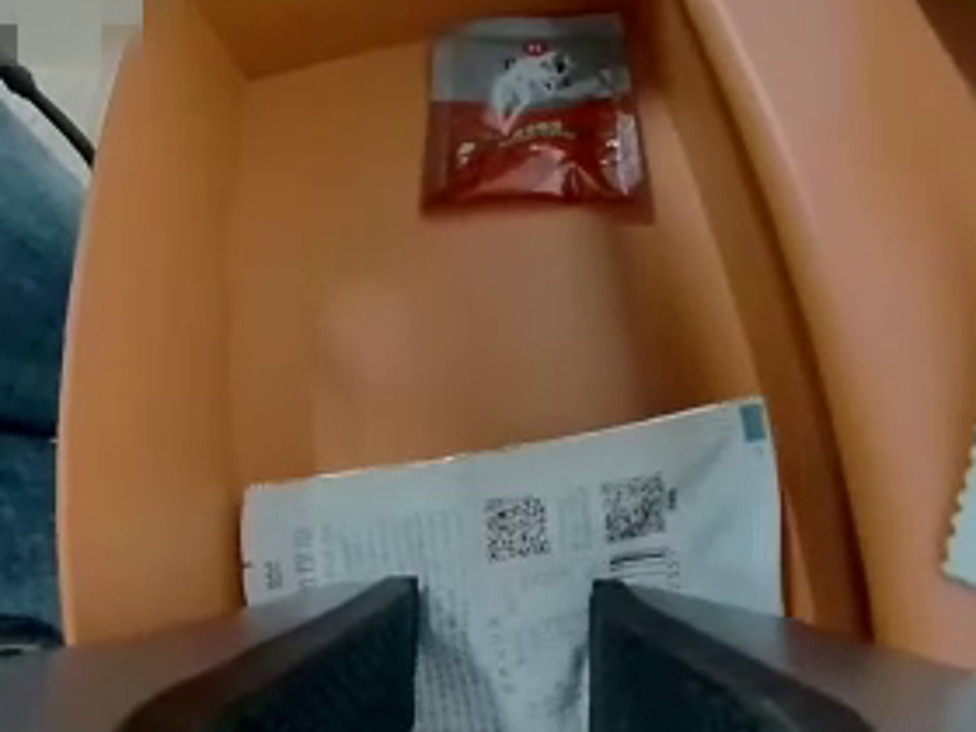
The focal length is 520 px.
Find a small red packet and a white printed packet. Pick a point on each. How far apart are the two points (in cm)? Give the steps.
Small red packet: pixel (538, 116), depth ≈ 14.1 cm
White printed packet: pixel (507, 528), depth ≈ 10.8 cm
Difference in the image plane ≈ 10.3 cm
Depth difference = 14.1 - 10.8 = 3.3 cm
Distance = sqrt(difference in the image plane^2 + depth difference^2) = sqrt(10.3^2 + 3.3^2) = 10.8 cm
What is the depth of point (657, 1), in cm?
12.5
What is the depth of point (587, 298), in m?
0.130
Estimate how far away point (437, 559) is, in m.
0.107
